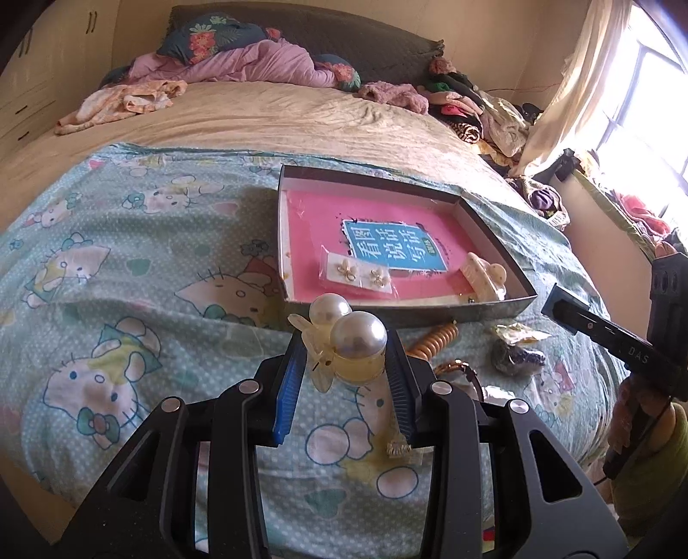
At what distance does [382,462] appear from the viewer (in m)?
0.15

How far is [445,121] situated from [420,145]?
976mm

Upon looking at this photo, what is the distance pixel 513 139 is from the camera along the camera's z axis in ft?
4.46

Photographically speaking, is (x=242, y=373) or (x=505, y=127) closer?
(x=242, y=373)

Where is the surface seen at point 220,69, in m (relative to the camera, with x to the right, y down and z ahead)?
(-0.625, -1.039, 0.934)

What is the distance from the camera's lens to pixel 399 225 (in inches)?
13.66

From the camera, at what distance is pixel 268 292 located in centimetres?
22.7

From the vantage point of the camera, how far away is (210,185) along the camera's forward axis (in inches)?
12.19

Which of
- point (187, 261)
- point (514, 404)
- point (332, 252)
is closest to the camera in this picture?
point (514, 404)

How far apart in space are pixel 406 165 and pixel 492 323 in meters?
0.42

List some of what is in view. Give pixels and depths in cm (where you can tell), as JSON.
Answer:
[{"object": "bagged dark bead string", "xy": [518, 357]}, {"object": "tan spiral hair tie", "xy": [434, 342]}, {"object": "cat-print blue sheet", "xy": [129, 267], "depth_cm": 19.8}]

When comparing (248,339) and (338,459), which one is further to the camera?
(248,339)

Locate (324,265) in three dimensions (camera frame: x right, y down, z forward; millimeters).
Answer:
(-18, -8, 248)

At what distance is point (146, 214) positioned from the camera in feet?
0.78

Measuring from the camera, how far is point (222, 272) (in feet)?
0.74

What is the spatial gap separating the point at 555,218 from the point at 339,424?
1.76m

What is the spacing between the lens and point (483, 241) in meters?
0.37

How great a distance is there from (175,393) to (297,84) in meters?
1.48
